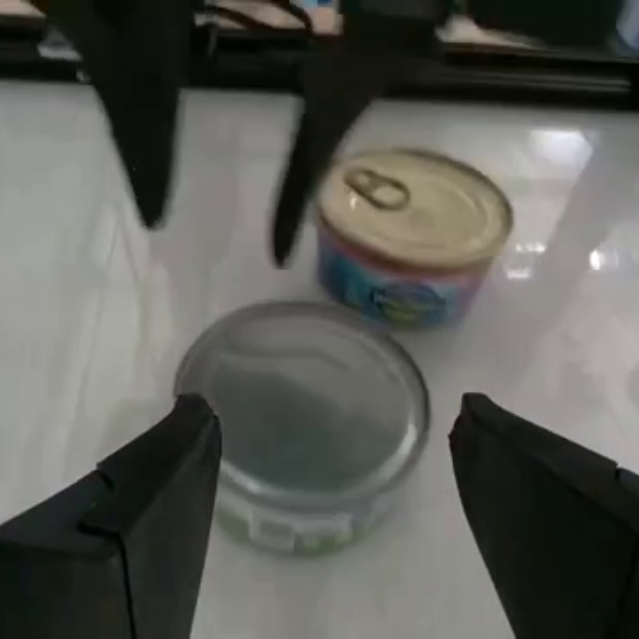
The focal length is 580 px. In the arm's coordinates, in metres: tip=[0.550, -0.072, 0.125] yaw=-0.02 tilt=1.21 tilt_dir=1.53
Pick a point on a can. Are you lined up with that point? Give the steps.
Can: at (414, 213)
Where the gripper would land if lowered straight down: (297, 628)
Gap right in the picture: about 0.049 m
Gap up in the picture: about 0.146 m
Picture right, in the arm's axes = (cos(yaw), sin(yaw)) = (cos(-0.02), sin(-0.02)) = (1.000, -0.020)
Picture up, in the arm's axes = (-sin(yaw), cos(yaw)) = (0.020, 1.000)
Move = gap right * picture right + gap up * picture up = 0.049 * (1.000, -0.020) + 0.146 * (0.020, 1.000) = (0.052, 0.145) m
New position = tip + move = (0.550, -0.072) + (0.052, 0.145) = (0.602, 0.073) m
Distance to move = sqrt(0.052^2 + 0.145^2) = 0.154 m
Lined up (within 0.02 m)? 0.154 >= 0.02, so no
